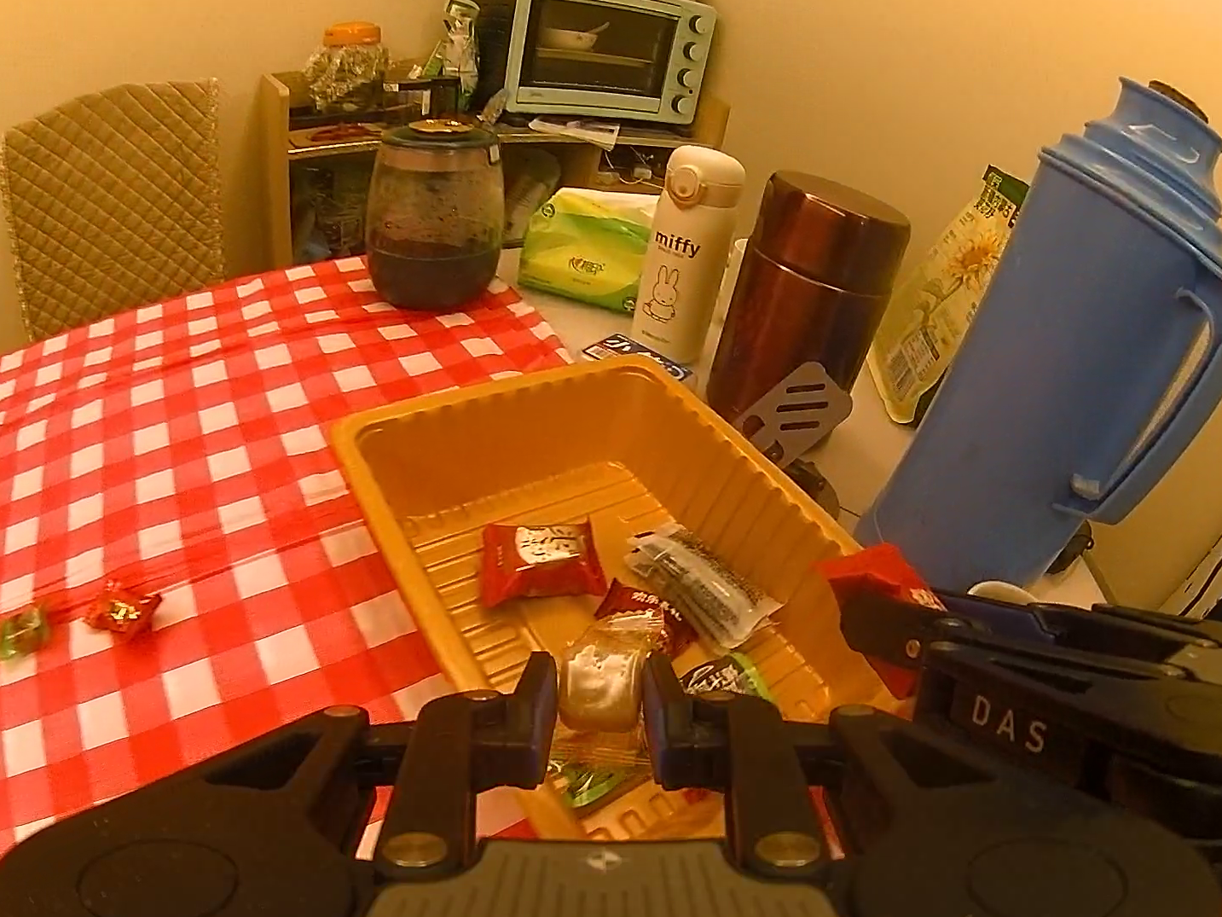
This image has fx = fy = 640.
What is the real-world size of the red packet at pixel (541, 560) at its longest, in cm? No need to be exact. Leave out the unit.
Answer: 6
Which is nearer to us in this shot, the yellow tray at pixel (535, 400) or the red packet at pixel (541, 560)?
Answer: red packet
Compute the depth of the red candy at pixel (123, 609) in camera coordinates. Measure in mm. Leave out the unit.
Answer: 258
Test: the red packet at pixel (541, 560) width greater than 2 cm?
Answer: yes
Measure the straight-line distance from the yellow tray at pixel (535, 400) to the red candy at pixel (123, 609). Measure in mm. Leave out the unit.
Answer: 264
